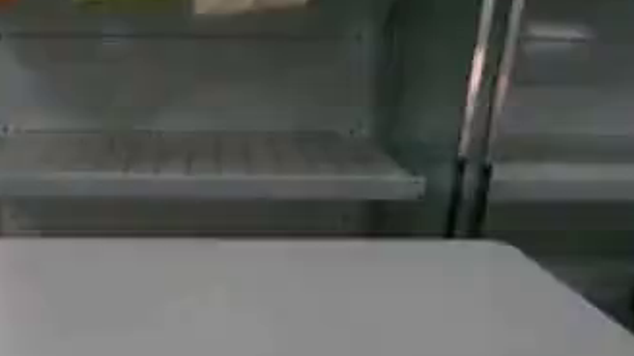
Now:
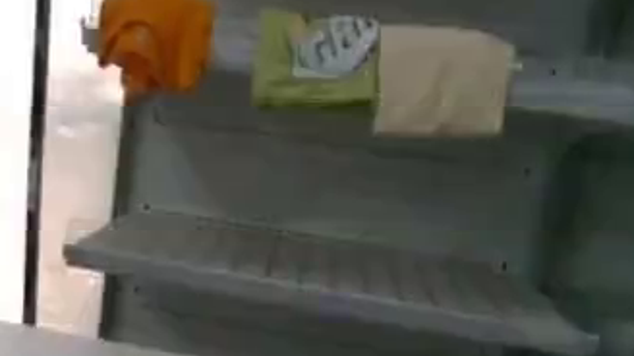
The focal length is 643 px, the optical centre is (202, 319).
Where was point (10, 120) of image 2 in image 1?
out of view
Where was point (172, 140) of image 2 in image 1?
[16, 55]
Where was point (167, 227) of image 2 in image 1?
[25, 143]
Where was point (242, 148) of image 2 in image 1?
[86, 53]
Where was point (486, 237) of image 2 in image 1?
[329, 106]
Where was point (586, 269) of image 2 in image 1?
[418, 122]
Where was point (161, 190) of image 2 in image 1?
[15, 108]
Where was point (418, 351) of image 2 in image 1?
[286, 224]
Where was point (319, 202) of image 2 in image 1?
[171, 96]
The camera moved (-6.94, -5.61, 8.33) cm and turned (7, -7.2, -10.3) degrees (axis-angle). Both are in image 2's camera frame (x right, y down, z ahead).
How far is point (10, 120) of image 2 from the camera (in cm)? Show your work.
In image 1: out of view, so can't triangulate
Estimated depth ≈ 173.3 cm
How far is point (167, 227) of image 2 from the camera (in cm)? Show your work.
In image 1: (25, 143)
Lens distortion: small
Corrected for the turn = (25, 143) rotated by (-7, 7.2, 10.3) degrees = (138, 208)
Parallax in x = 138 − 167 = -29 px
Pixels from centre = 138 − 202 = -64 px
Depth = (focal length × move right − pixels from centre × move ahead) / parallax = (643 × (-6.94) − (-64) × 8.33) / (-29) = (-4462.42 − (-533.12)) / (-29) = -3929.3 / (-29) = 135.5 cm
